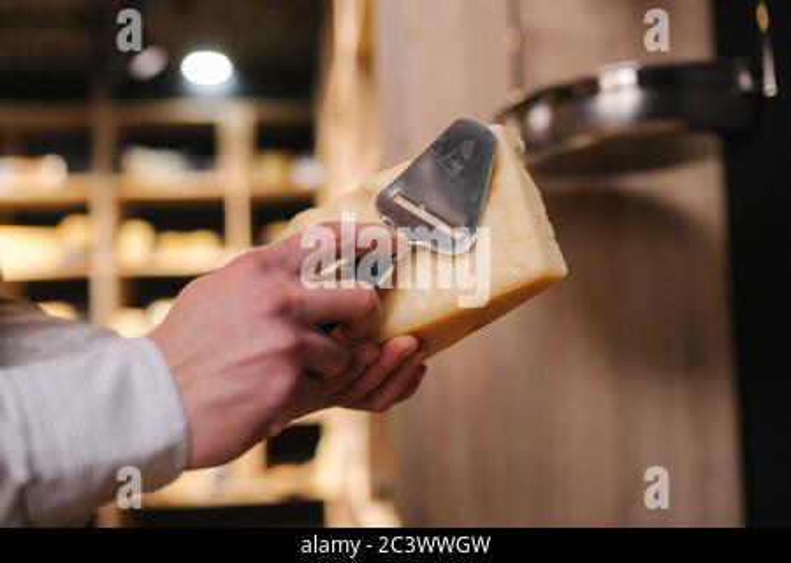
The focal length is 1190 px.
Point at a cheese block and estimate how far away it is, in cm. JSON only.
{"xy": [503, 255], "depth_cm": 70.2}
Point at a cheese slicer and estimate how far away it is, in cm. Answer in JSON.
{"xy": [436, 197], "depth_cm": 70.3}
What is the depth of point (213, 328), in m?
0.655
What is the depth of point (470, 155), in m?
0.707
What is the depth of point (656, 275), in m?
1.013
